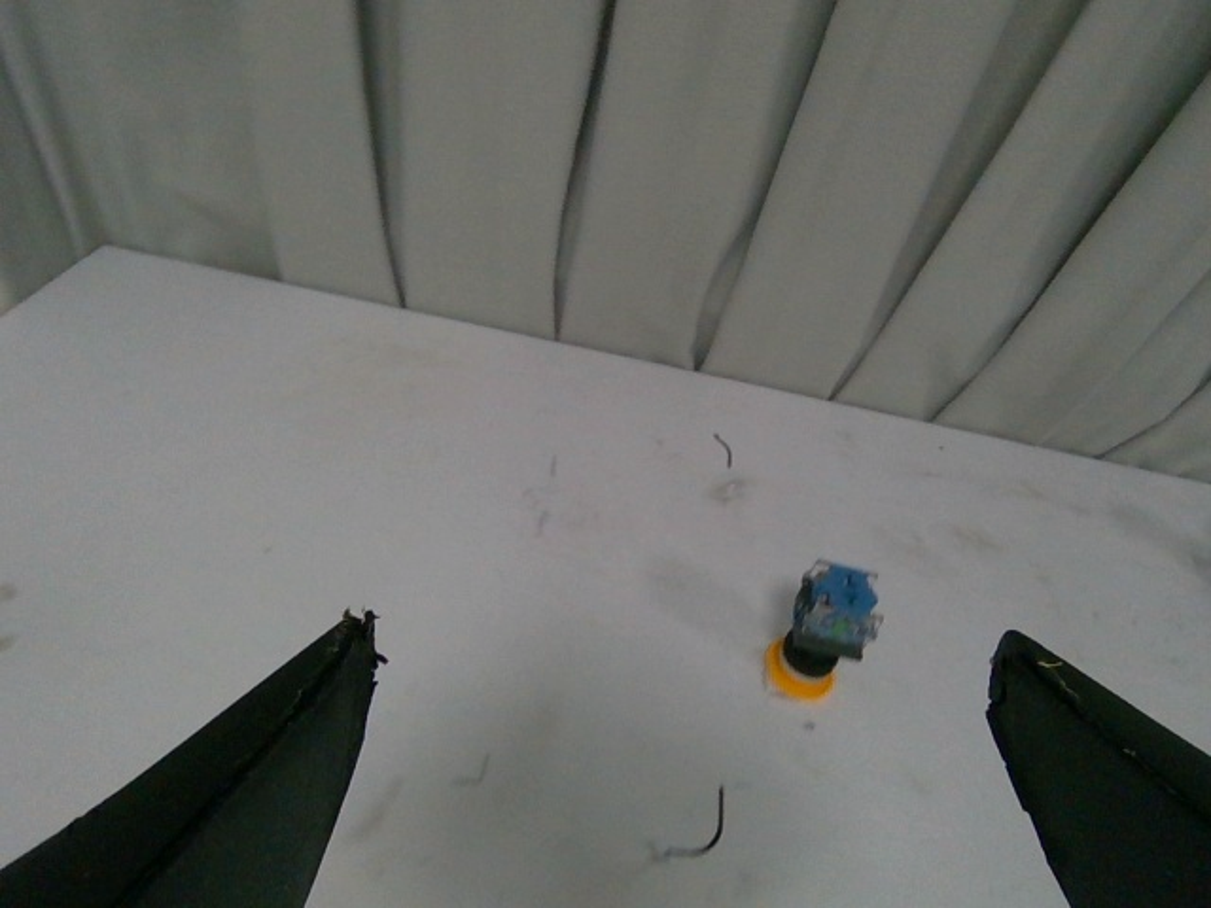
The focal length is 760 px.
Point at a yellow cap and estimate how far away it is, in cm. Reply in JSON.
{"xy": [784, 680], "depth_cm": 39.9}
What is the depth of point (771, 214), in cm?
47.6
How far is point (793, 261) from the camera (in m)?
0.501
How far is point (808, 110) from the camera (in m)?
0.425
